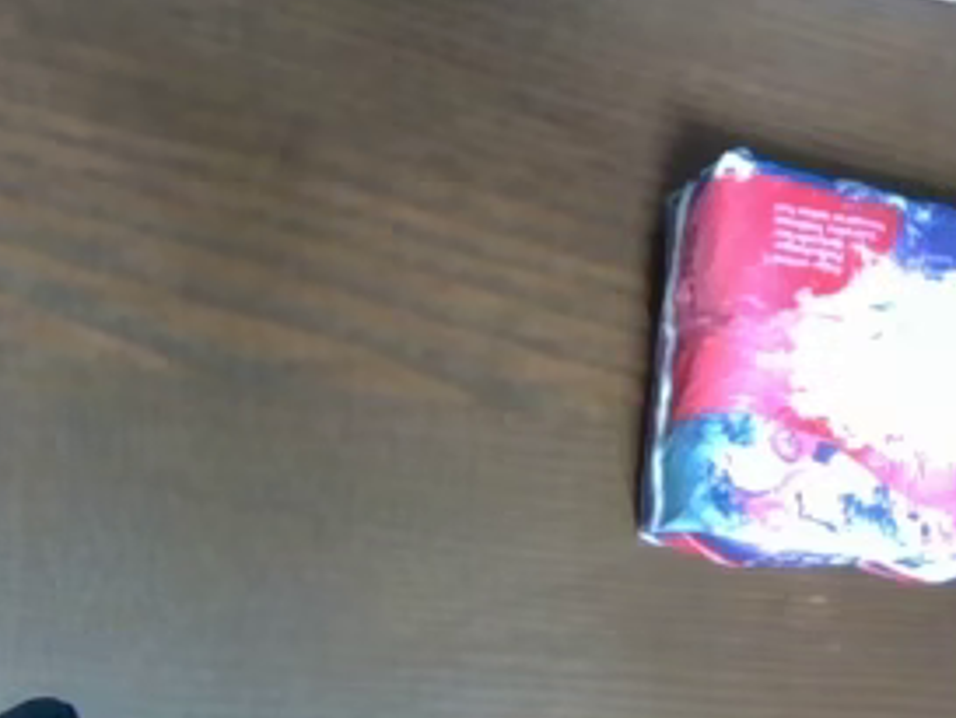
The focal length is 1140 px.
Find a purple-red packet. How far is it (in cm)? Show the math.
Location: (852, 348)
Edges: (842, 562), (883, 189)
Apparent span = √((883 − 842)² + (562 − 189)²) = 375 px
Physical span ≈ 11.8 cm
Distance from the camera = focal length × physical span / apparent span = 1140 × 11.8 / 375 = 35.9 cm
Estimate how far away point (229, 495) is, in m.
0.332
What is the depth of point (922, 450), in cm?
34.8
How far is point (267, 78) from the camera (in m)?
0.354
